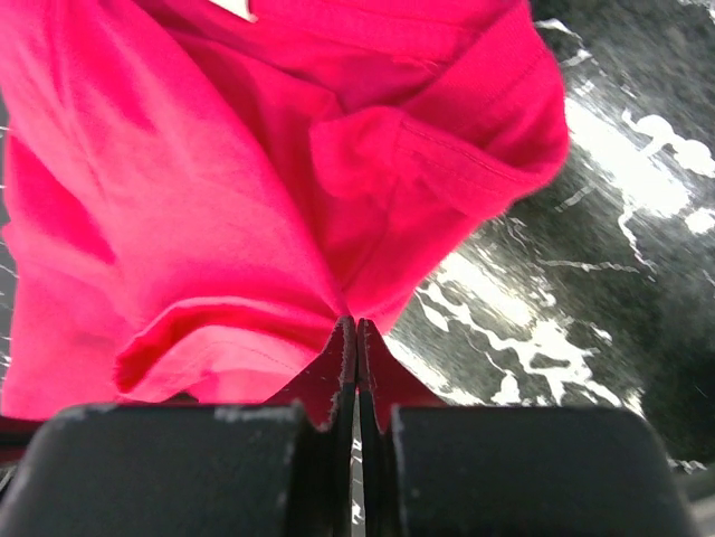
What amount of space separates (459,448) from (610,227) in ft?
0.530

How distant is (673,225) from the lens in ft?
0.518

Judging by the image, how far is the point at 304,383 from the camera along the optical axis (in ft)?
0.302

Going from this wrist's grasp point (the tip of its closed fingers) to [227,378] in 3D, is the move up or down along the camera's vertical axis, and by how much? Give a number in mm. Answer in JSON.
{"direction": "down", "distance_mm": 38}

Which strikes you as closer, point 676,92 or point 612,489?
point 612,489

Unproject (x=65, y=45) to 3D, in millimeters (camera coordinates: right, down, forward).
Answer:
(-114, -88, 167)

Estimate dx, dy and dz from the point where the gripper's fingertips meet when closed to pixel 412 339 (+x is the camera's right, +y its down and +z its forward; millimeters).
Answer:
(27, 14, 70)

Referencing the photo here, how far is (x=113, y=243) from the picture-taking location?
0.735 feet

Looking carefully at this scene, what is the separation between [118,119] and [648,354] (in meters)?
0.243

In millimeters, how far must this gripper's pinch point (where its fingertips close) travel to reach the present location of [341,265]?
47

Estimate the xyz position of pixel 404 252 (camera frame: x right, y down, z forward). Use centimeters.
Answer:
(1.8, -0.9, 18.0)

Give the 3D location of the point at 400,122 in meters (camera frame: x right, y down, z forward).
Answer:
(0.013, -0.051, 0.148)

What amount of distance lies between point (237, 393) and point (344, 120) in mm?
162

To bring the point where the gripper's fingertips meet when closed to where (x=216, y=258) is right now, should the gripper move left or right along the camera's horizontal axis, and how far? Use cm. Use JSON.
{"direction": "left", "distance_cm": 6.5}

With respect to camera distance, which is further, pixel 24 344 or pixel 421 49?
pixel 24 344

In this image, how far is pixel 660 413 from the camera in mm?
196

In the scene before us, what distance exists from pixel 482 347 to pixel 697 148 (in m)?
0.114

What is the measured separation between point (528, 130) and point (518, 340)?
0.318 feet

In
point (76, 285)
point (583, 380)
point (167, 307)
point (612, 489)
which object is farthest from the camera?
point (76, 285)

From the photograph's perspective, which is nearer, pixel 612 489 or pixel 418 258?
pixel 612 489

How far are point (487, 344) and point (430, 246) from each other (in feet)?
0.206

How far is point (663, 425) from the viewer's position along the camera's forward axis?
7.82 inches

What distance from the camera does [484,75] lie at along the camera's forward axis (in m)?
0.145

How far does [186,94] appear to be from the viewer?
166mm

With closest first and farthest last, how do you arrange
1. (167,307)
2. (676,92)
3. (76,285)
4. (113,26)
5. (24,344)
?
(676,92) → (113,26) → (167,307) → (76,285) → (24,344)

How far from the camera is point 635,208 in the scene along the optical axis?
159 mm

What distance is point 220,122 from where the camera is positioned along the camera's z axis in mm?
167
